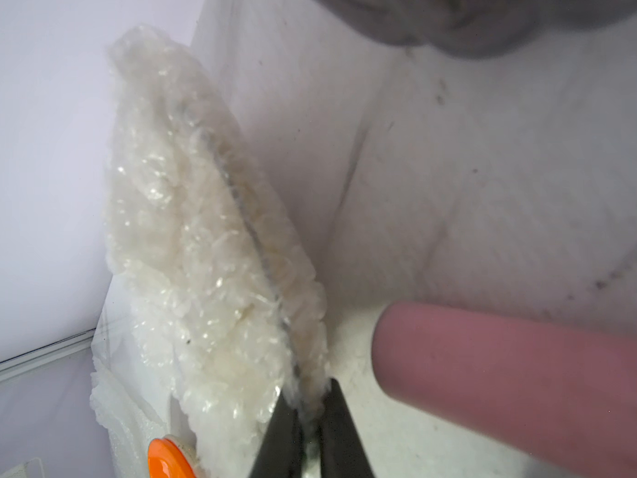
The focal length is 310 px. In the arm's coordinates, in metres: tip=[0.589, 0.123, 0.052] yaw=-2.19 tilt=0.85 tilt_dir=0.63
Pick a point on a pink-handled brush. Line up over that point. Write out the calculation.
Pink-handled brush: at (539, 380)
Going straight down, the gripper lands at: (370, 355)
Error right in the image ~ 0.052 m
Error up in the image ~ 0.034 m, after correcting for the viewing angle (in raw pixels, the point is below the landing spot)
Image right, in the arm's axes = (cos(yaw), sin(yaw)) = (cos(-2.19), sin(-2.19)) = (-0.580, -0.814)
Image up, in the arm's axes = (-sin(yaw), cos(yaw)) = (0.814, -0.580)
Move = error right * image right + error up * image up = 0.052 * (-0.580, -0.814) + 0.034 * (0.814, -0.580) = (-0.002, -0.062) m
Goal = tip + move = (0.589, 0.123) + (-0.002, -0.062) = (0.587, 0.061) m
Length of the move = sqrt((-0.002)**2 + (-0.062)**2) = 0.062 m
Lined up already (within 0.02 m)? 0.062 >= 0.02, so no
